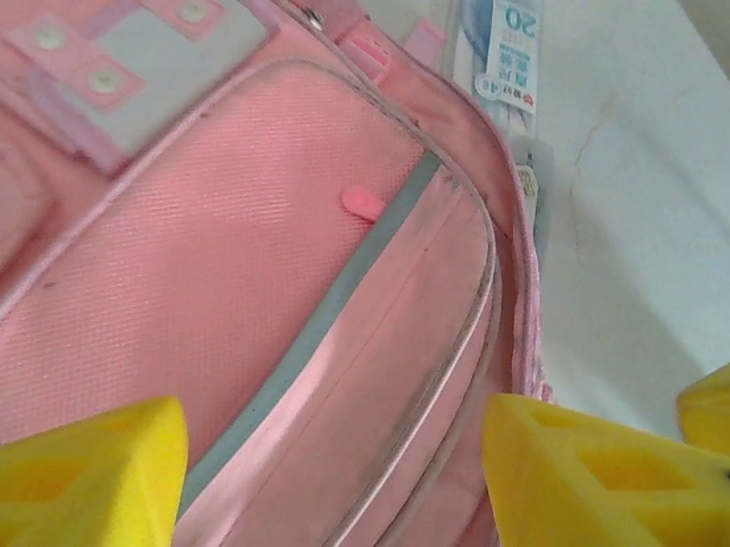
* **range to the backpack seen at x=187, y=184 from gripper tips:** 0.157 metres
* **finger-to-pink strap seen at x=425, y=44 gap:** 0.365 metres
